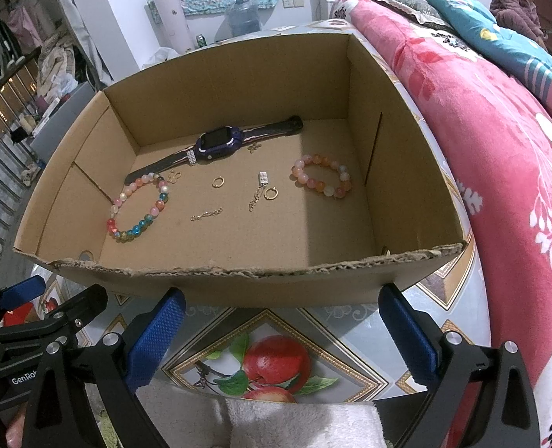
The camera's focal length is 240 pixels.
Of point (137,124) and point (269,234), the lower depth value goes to point (269,234).
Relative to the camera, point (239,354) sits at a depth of 0.165 meters.
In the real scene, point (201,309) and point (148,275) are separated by 0.108 meters, point to point.
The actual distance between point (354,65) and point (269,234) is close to 0.174 meters.
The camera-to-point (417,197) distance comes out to 0.107 meters.
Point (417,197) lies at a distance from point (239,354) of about 0.163 meters.
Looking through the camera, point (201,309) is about 0.184 meters away.
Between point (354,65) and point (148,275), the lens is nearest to point (148,275).
